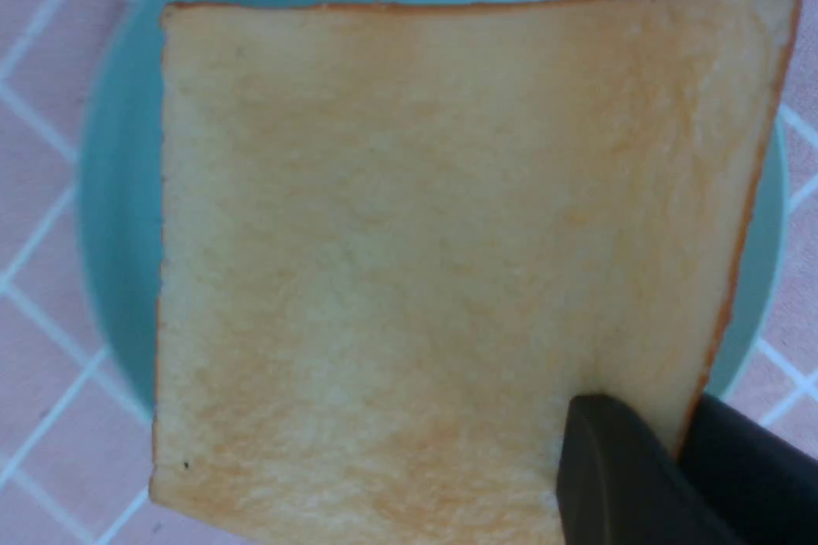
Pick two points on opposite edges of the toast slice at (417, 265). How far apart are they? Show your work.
True size ~ 10.4 cm
Endpoints: (161, 265), (737, 265)
Size in the image = 737 - 161 = 576 px
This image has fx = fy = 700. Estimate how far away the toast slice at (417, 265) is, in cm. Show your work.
Depth = focal length * true size / size in the image = 700 * 10.4 / 576 = 12.6 cm
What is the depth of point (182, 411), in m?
0.144
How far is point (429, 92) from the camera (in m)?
0.125
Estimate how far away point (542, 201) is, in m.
0.121
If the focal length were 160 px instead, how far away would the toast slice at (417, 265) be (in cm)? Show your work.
Depth = focal length * true size / size in the image = 160 * 10.4 / 576 = 2.9 cm
